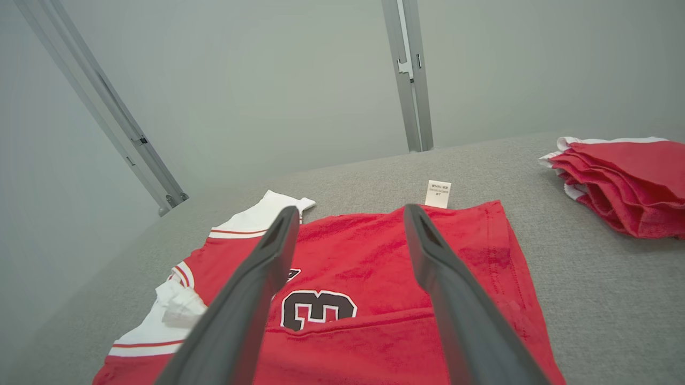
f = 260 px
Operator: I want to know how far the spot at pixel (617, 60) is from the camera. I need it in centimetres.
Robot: 56.1 cm.
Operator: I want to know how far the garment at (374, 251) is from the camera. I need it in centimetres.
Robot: 29.2 cm.
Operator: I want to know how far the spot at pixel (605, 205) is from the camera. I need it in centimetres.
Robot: 24.5 cm.
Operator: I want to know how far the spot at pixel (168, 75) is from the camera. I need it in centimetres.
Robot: 85.5 cm.
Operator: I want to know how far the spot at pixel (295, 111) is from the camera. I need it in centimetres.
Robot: 82.4 cm.
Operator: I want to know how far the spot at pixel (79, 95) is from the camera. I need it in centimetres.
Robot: 81.1 cm.
